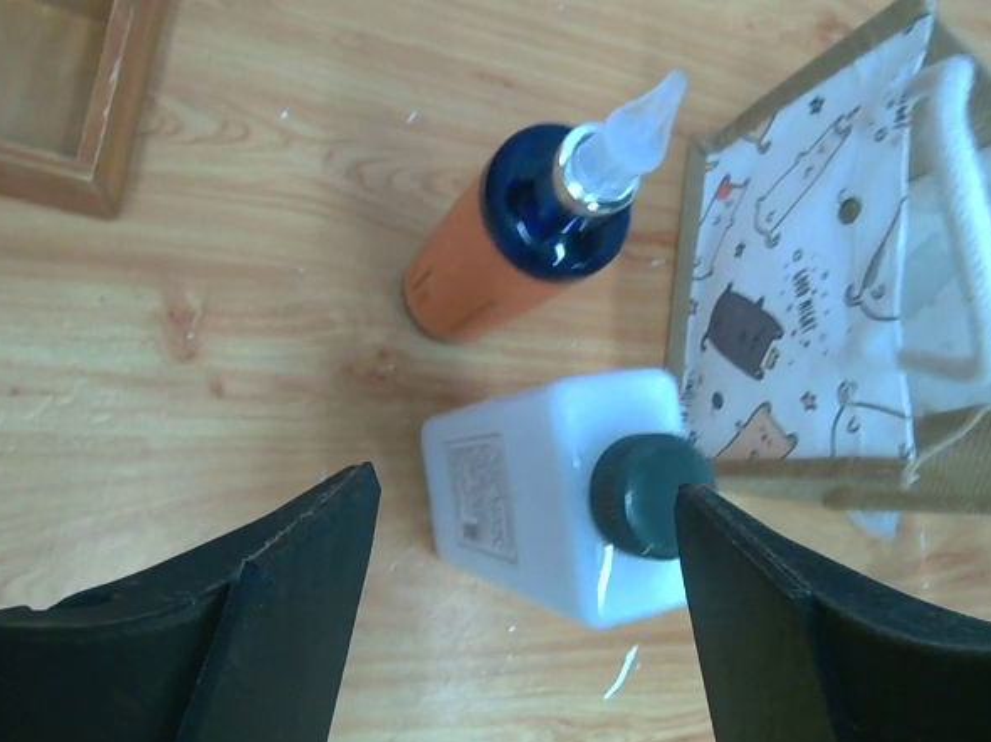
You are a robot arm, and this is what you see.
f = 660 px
1. From the wrist camera, does the upright blue-and-orange bottle at (486, 271) show up left or right of the gripper? Format: JSON
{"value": "left"}
2. Give the depth of the upright blue-and-orange bottle at (486, 271) relative to the camera. [inches] Format: JSON
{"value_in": 9.5}
